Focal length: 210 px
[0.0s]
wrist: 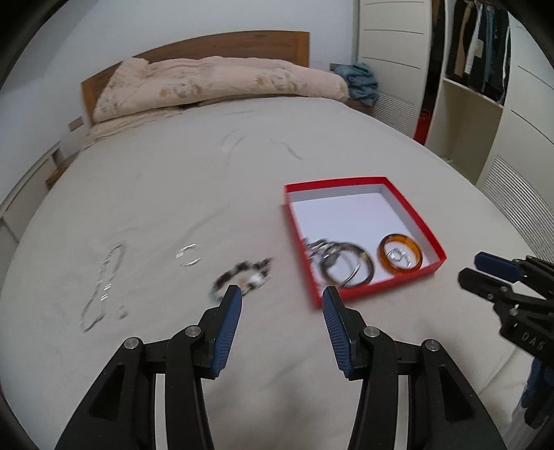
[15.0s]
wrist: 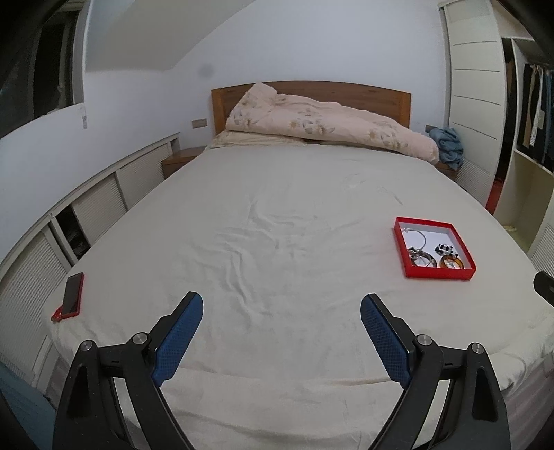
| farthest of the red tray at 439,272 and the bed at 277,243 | the bed |
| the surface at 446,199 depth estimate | 740 millimetres |
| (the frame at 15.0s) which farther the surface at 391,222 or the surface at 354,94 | the surface at 354,94 |
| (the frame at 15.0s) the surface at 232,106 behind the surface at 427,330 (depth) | 1350 millimetres |
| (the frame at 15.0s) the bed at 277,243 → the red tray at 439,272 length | 404 millimetres |
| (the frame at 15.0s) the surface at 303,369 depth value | 280 millimetres |
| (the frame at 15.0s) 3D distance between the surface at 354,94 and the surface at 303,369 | 1954 millimetres |
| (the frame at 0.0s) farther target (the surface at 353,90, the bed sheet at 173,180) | the surface at 353,90 |
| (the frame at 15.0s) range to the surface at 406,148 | 1245 millimetres |
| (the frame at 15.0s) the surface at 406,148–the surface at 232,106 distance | 1516 millimetres |
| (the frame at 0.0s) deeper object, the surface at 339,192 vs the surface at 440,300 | the surface at 339,192 |
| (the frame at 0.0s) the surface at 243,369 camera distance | 193 millimetres |
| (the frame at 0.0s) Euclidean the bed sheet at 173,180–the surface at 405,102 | 1570 millimetres |
